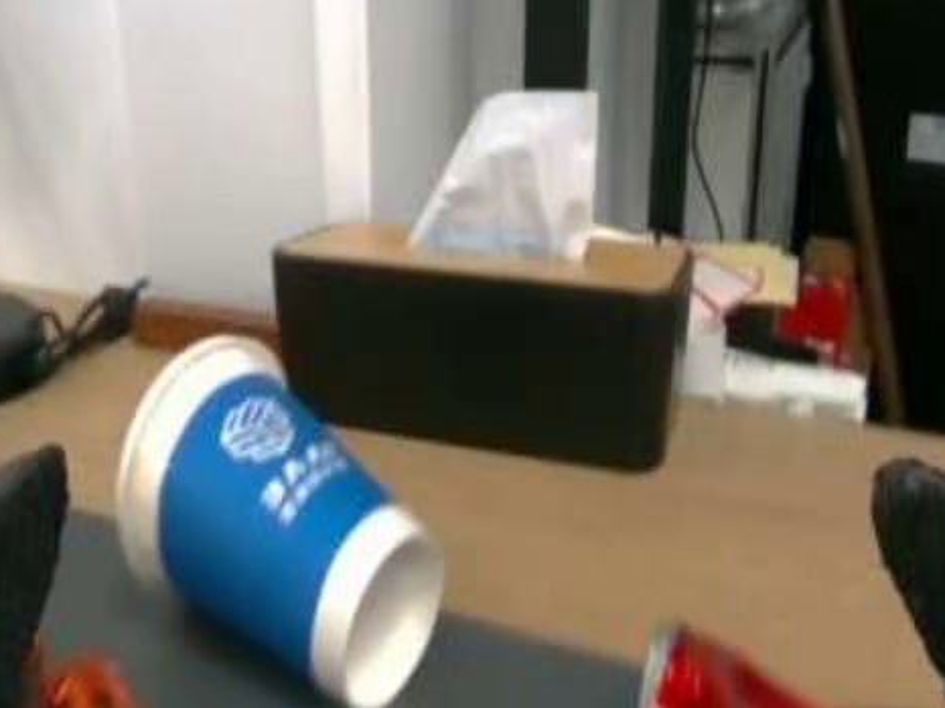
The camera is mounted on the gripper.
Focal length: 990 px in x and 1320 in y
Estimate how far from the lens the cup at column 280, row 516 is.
Roughly 36.0 cm.
